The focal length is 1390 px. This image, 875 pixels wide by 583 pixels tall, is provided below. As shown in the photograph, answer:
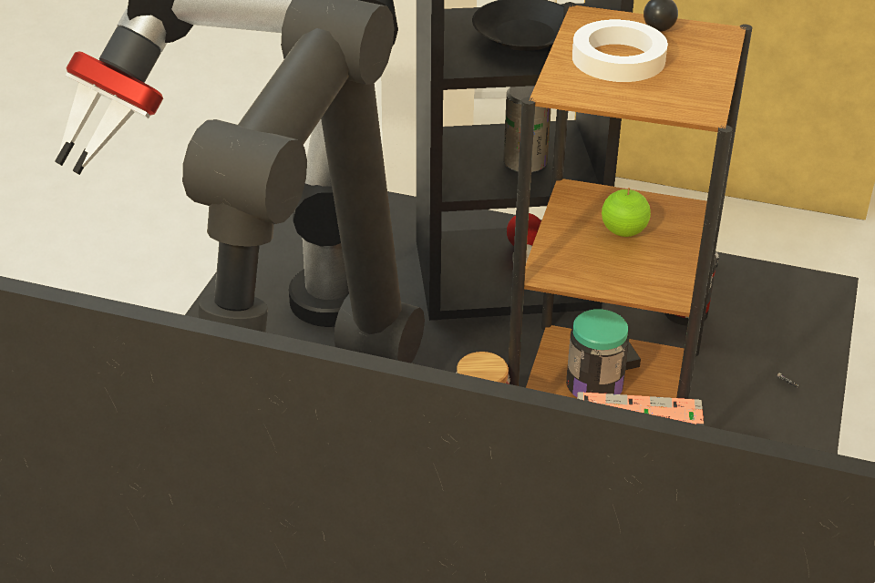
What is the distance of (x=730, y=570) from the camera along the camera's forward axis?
1297mm

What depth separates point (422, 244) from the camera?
2166 millimetres

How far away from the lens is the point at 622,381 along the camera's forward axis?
1970 mm

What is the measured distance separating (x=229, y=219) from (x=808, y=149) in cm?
266.1

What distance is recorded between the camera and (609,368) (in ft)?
6.320

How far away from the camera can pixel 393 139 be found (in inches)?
120.99

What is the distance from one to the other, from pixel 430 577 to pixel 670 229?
25.45 inches

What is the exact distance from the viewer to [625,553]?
1.326m

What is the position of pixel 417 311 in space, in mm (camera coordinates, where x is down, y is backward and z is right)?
(28, -1894, -27)

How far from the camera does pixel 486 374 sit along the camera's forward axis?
70.95 inches

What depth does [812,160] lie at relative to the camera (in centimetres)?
377.4

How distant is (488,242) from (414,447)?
37.90 inches

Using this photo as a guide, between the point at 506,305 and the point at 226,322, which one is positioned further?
the point at 506,305

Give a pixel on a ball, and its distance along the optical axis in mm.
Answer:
(661, 14), 1698 mm

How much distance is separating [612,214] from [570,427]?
607 mm

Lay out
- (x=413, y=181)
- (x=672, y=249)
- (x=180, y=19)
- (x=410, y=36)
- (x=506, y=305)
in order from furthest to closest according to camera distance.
(x=413, y=181), (x=410, y=36), (x=506, y=305), (x=180, y=19), (x=672, y=249)

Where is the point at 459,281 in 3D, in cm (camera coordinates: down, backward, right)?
(-1.5, -217.4, 3.5)
